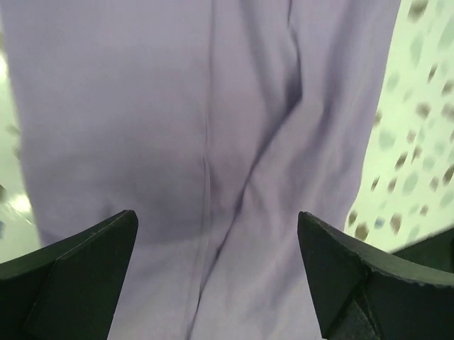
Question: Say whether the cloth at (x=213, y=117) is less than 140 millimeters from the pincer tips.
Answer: yes

